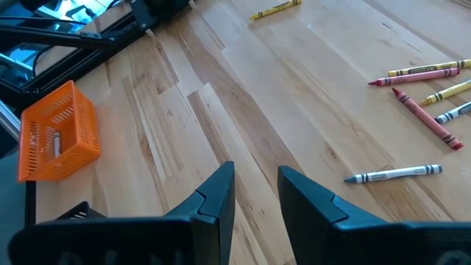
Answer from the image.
Prompt: Figure out the distance from the fingertips to the grey crayon.
Response: 20.7 centimetres

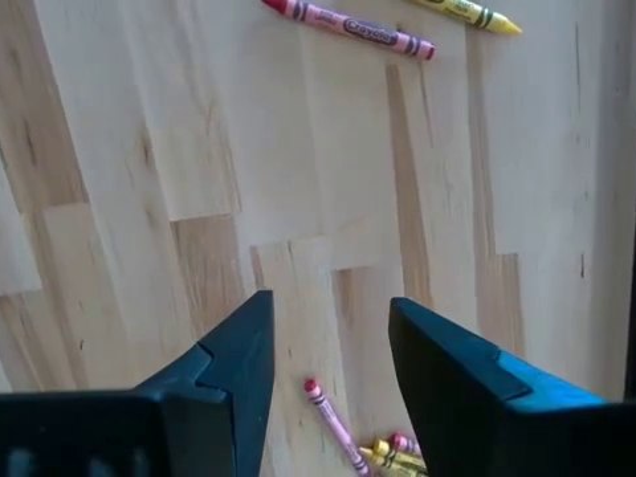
Prompt: Figure out the distance from the fingertips to the pink crayon near (326, 411).
Response: 20.6 centimetres

